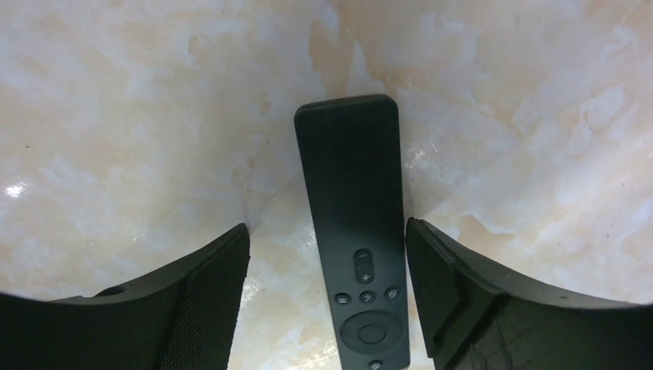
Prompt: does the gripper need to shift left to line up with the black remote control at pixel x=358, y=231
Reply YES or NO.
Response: NO

